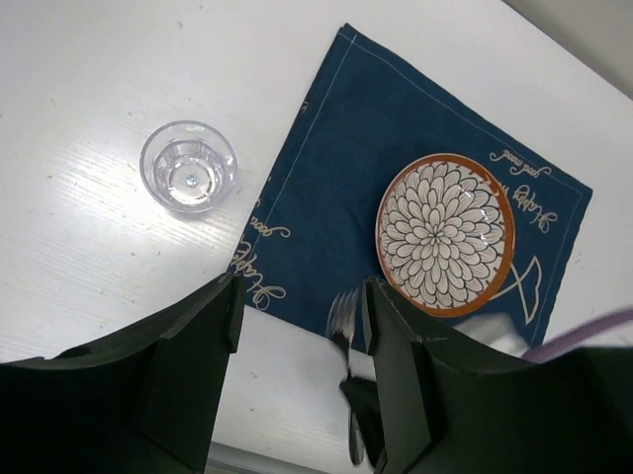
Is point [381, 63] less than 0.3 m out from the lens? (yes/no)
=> no
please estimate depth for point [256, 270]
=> 0.450 m
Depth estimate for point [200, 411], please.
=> 0.107 m
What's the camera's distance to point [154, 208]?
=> 0.422 m
